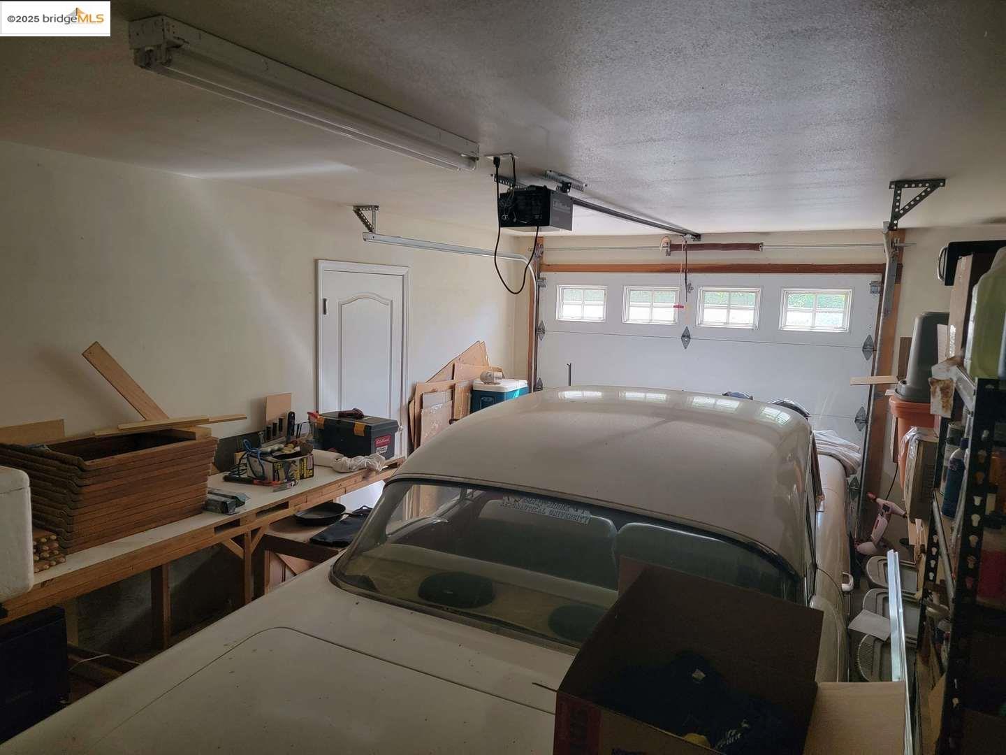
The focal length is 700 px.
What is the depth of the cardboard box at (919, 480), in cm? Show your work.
Edge pixels: (923, 429), (915, 519)
Physical size ≈ 37.1 cm
Apparent size = √((923 − 915)² + (519 − 429)²) = 90 px
Distance from the camera = focal length × physical size ÷ apparent size = 700 × 37.1 ÷ 90 = 288.6 cm
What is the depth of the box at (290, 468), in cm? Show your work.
Edge pixels: (263, 469), (314, 466)
Physical size ≈ 27.2 cm
Apparent size = √((314 − 263)² + (469 − 466)²) = 51 px
Distance from the camera = focal length × physical size ÷ apparent size = 700 × 27.2 ÷ 51 = 373.3 cm
